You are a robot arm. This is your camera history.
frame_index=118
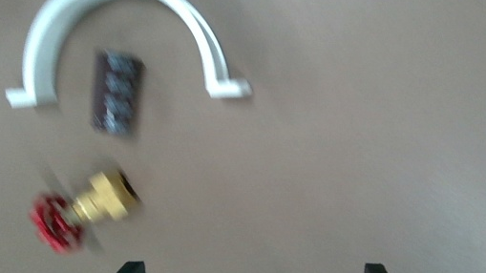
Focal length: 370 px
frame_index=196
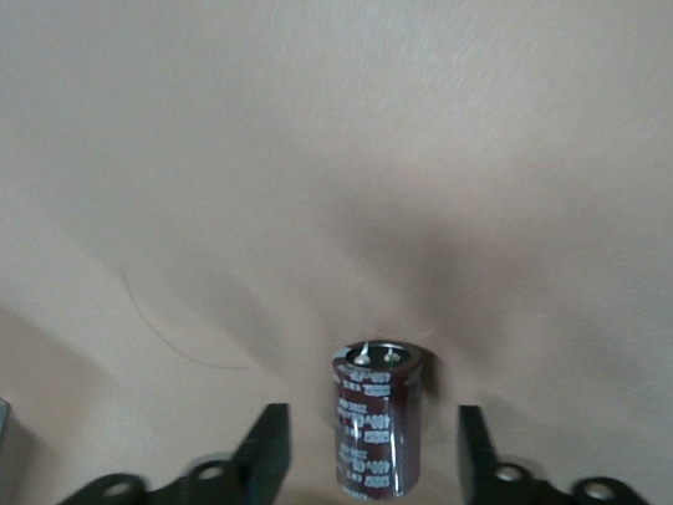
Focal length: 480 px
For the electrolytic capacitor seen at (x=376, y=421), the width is 2.8 cm.
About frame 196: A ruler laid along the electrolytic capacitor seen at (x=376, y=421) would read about 5.2 cm.
